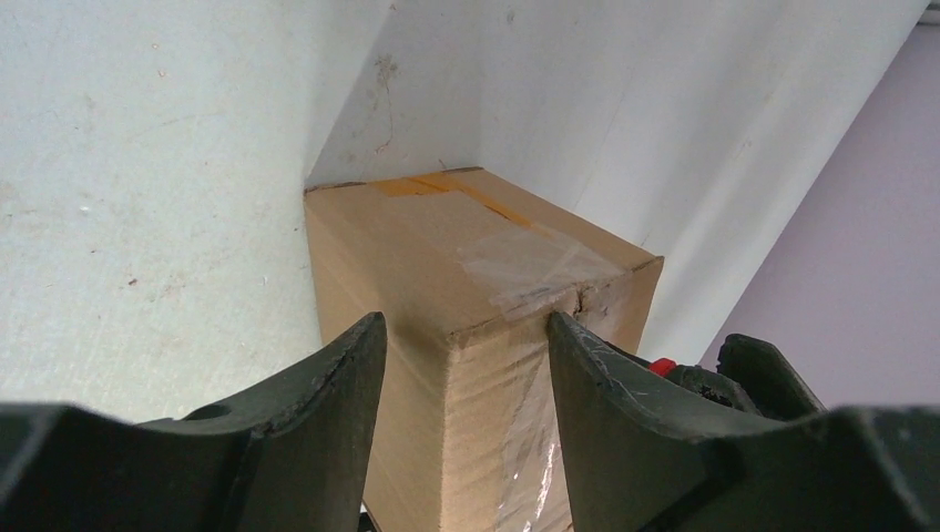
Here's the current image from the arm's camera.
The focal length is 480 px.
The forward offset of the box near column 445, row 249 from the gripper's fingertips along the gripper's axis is 29 mm.
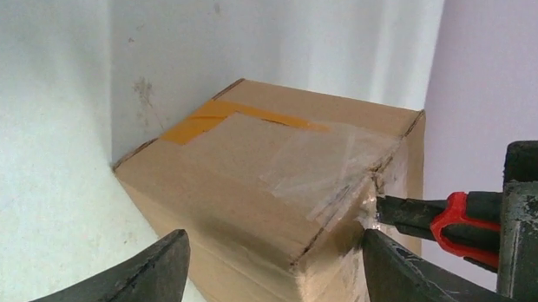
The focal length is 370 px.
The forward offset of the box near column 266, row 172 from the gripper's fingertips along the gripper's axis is 24 mm.
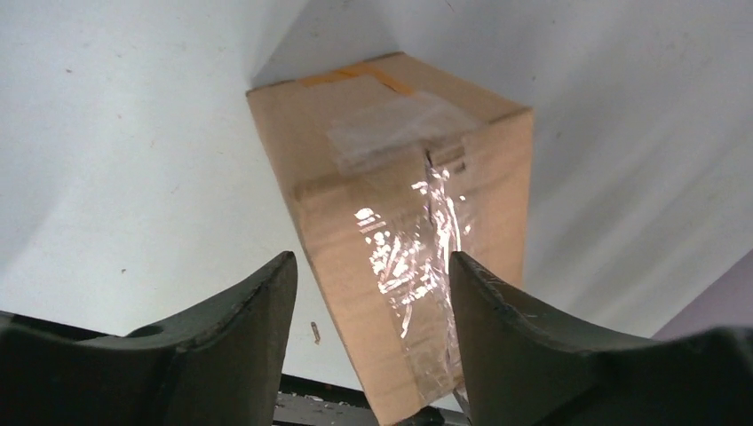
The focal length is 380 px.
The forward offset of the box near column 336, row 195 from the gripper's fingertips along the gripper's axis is 6 mm.
